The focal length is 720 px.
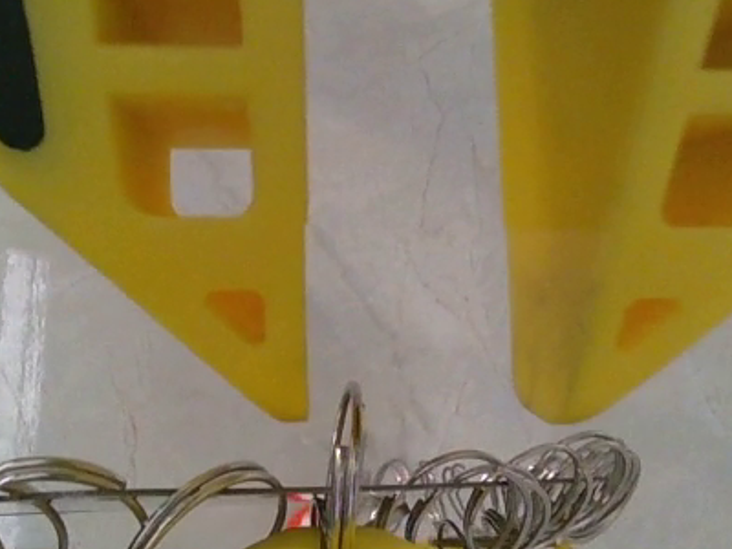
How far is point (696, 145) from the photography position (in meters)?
0.069

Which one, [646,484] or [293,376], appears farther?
[646,484]

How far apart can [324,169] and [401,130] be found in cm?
4.2

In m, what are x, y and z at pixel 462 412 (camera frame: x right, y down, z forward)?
(0.039, 0.056, 0.294)

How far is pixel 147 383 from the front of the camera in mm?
284

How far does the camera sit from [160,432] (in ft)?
0.910

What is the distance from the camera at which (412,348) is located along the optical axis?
0.991ft

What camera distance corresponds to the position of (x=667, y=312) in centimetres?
6.8

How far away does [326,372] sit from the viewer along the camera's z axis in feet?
0.965

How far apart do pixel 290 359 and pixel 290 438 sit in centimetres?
22.6

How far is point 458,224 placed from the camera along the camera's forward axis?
326 mm

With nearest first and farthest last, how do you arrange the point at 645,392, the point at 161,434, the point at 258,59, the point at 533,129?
1. the point at 258,59
2. the point at 533,129
3. the point at 161,434
4. the point at 645,392

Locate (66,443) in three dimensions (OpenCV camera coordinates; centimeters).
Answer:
(-11.7, 6.6, 27.2)

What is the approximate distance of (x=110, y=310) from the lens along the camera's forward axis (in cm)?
29.4

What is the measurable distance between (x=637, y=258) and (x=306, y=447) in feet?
0.765

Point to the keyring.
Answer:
[204, 495]

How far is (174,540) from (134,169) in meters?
0.237

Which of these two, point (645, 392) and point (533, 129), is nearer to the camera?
point (533, 129)
